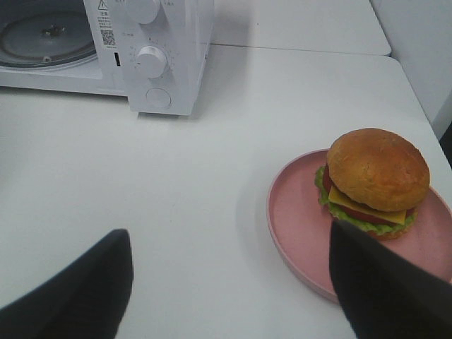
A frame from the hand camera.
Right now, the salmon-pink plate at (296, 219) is 12 inches from the gripper tips.
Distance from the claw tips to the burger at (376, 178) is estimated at 11 inches.
